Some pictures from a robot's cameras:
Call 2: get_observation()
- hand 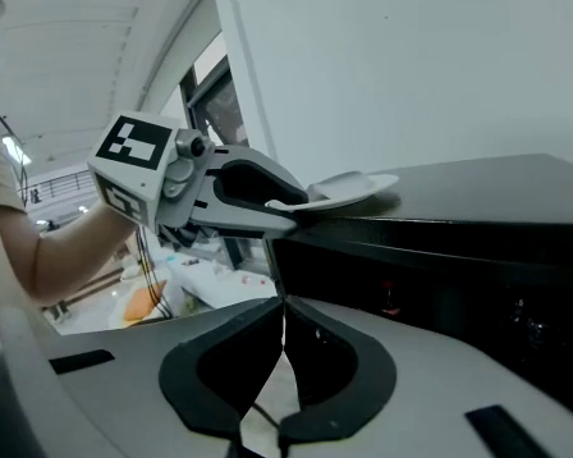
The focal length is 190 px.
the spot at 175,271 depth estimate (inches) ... 75
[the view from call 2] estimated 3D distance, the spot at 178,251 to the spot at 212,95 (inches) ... 81
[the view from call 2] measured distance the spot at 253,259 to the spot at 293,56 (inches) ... 57
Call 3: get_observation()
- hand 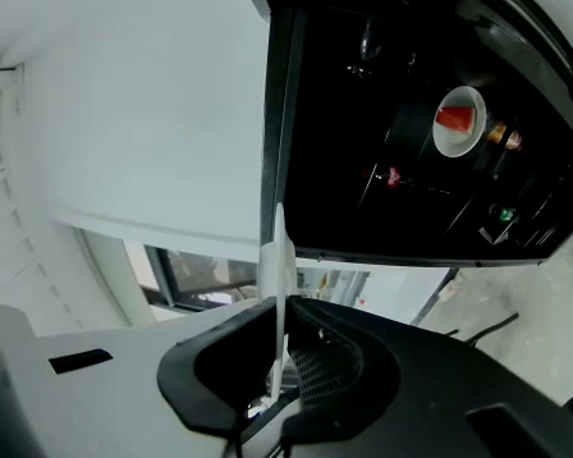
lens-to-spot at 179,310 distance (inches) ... 57
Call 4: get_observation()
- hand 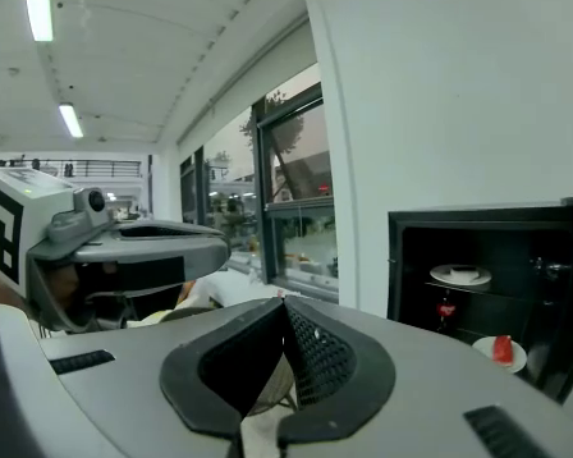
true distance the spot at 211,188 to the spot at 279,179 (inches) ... 51
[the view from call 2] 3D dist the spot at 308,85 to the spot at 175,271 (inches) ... 82
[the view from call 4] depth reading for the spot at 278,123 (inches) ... 59
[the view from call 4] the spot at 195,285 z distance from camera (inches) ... 64
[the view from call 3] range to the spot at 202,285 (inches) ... 56
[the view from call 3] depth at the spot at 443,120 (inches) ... 11
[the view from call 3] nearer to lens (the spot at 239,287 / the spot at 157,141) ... spot at 157,141
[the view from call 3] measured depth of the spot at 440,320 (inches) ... 39
